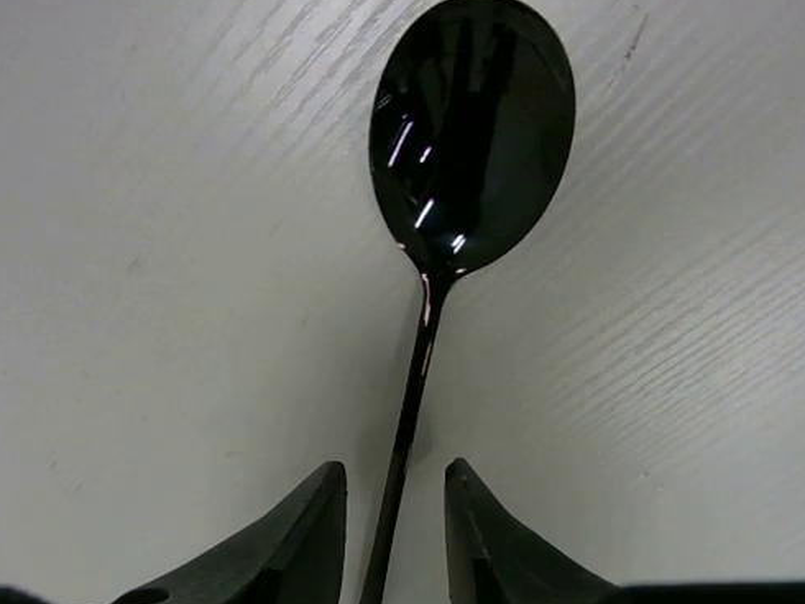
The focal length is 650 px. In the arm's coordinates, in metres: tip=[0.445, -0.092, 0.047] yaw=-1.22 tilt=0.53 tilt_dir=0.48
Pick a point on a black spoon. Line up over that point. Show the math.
Black spoon: pixel (467, 132)
Where the gripper would land: (401, 446)
Offset right in the picture ~ 0.016 m
Offset up in the picture ~ 0.073 m
Picture right, in the arm's axes = (cos(yaw), sin(yaw)) = (cos(-1.22), sin(-1.22)) = (0.344, -0.939)
Picture up, in the arm's axes = (-sin(yaw), cos(yaw)) = (0.939, 0.344)
Move = offset right * picture right + offset up * picture up = 0.016 * (0.344, -0.939) + 0.073 * (0.939, 0.344) = (0.074, 0.010) m
New position = tip + move = (0.445, -0.092) + (0.074, 0.010) = (0.519, -0.082) m
Length of the move = sqrt(0.074**2 + 0.010**2) = 0.075 m
Lined up before the move (within 0.02 m)? 0.075 >= 0.02, so no
